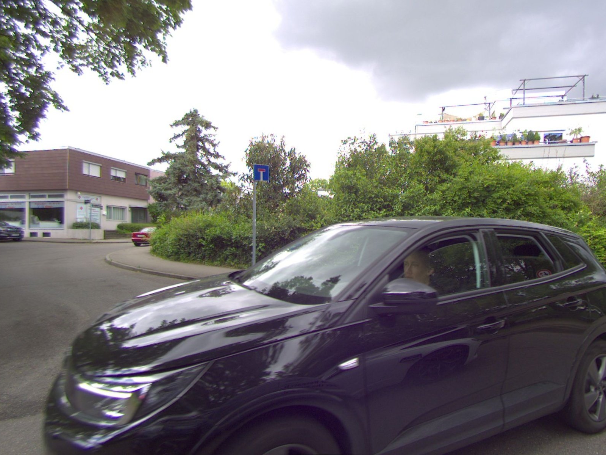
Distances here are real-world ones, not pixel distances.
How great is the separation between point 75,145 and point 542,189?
1317 inches

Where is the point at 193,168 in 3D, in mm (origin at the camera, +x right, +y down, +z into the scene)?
(-6562, -3406, 22992)

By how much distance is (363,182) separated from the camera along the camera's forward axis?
10.9 metres

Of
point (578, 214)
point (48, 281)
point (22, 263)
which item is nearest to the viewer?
point (48, 281)

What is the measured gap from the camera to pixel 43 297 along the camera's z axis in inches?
313

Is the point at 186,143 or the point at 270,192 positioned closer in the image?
the point at 270,192

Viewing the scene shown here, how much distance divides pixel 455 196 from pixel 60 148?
105 ft

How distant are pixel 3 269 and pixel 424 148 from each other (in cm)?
1345

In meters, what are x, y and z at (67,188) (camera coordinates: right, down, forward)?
(-19.04, -3.05, 31.52)

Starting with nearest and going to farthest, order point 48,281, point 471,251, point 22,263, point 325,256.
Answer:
point 471,251 < point 325,256 < point 48,281 < point 22,263

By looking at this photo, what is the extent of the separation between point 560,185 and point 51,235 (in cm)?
3403

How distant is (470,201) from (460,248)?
8836 mm

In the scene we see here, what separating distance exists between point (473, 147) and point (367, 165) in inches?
143

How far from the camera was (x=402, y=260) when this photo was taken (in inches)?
151

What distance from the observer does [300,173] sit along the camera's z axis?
1419cm

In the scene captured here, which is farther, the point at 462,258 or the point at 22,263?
the point at 22,263

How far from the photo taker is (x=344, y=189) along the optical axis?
1104 cm

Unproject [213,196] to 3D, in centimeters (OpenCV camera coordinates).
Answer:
(-512, -173, 2193)

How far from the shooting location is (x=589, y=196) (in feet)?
38.4

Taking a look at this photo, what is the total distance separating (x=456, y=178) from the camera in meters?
10.4

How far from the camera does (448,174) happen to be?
10.8m

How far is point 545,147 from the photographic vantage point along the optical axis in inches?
683
